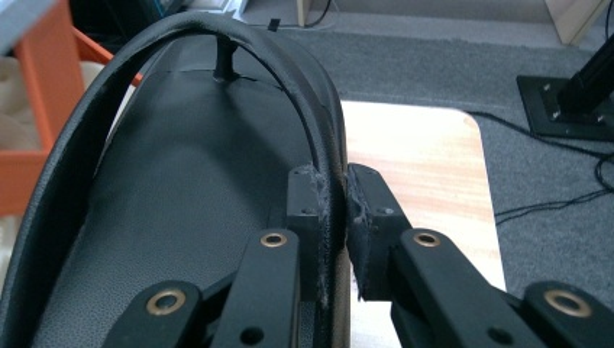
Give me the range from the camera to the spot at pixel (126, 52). roughly 161 mm
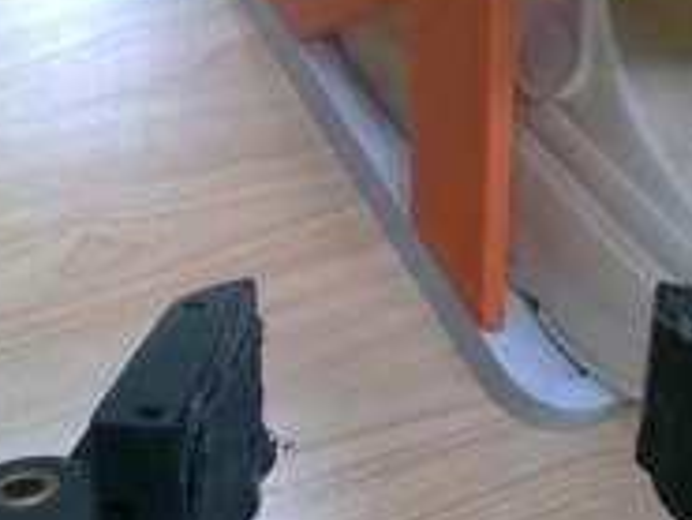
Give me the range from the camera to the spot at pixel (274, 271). roughly 215 mm
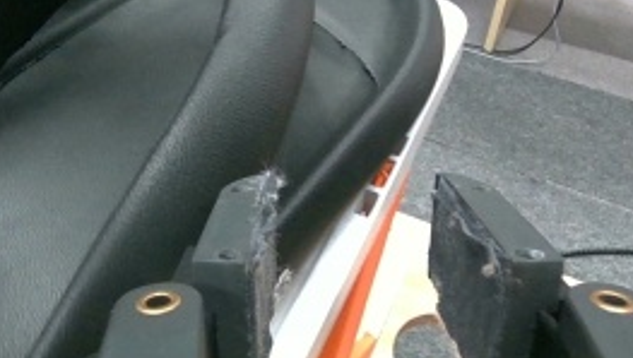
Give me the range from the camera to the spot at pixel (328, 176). roughly 154 mm
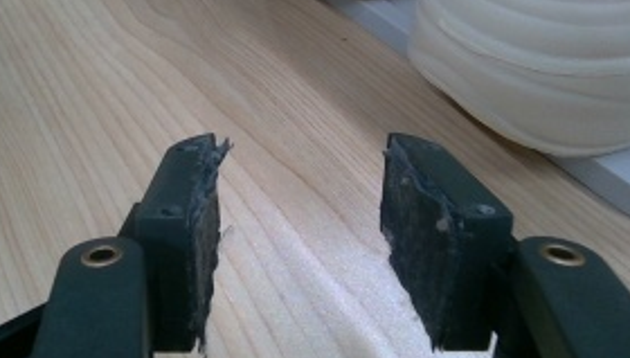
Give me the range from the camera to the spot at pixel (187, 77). roughly 210 mm
